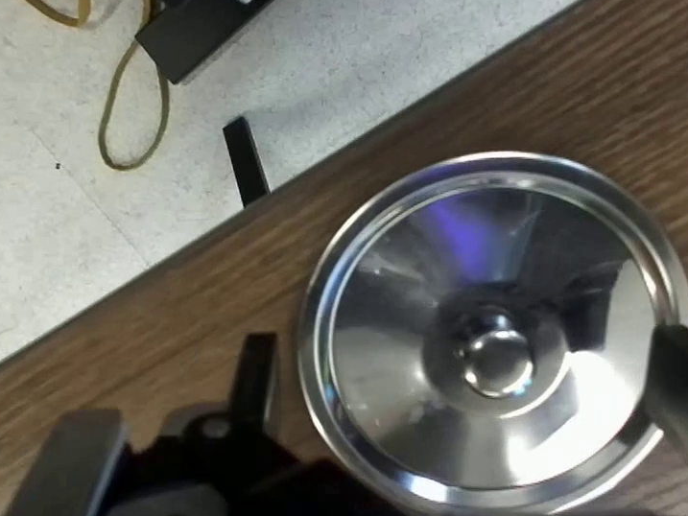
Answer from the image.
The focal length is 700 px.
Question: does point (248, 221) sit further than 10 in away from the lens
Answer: no

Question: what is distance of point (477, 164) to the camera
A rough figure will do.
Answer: 16 cm or so.

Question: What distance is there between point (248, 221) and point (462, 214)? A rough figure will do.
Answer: About 5 cm, straight-line.

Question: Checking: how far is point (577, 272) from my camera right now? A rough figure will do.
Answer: About 16 cm.

